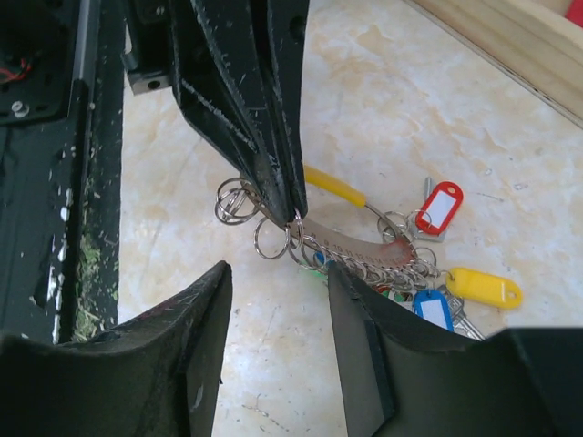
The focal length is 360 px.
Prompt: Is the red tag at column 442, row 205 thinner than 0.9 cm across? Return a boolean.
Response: False

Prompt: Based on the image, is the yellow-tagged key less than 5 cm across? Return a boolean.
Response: True

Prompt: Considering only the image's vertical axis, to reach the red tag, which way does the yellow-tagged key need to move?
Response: Up.

